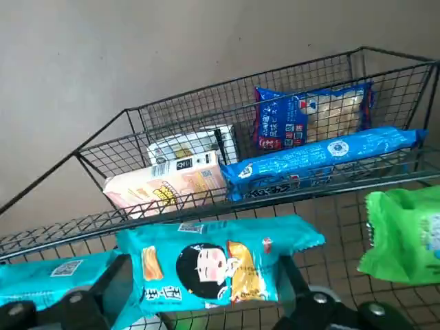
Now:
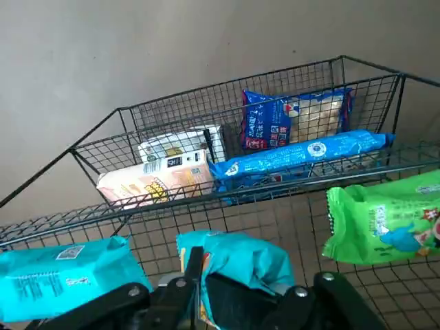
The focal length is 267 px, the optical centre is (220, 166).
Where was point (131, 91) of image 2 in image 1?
[139, 91]
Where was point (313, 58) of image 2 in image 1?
[329, 51]
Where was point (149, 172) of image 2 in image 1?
[157, 175]
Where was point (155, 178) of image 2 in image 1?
[164, 181]
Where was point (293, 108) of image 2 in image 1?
[309, 104]
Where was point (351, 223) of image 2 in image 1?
[396, 235]
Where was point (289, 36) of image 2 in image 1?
[303, 29]
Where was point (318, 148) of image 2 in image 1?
[340, 147]
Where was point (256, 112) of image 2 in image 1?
[270, 110]
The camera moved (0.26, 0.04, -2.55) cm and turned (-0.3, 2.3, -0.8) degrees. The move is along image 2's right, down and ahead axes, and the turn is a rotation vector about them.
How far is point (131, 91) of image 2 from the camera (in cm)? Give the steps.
In image 1: (139, 91)
Lens distortion: small
With the camera's turn undone = (139, 91) rotated by (0.3, -2.3, 0.8) degrees = (128, 87)
Disparity in y = 87 − 91 = -4 px, too small to triangulate
Depth ≈ 53.5 cm
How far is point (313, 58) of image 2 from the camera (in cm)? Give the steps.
In image 1: (329, 51)
Lens distortion: small
With the camera's turn undone = (329, 51) rotated by (0.3, -2.3, 0.8) degrees = (318, 53)
Disparity in x = 318 − 313 = 5 px, too small to triangulate
Depth ≈ 49.3 cm
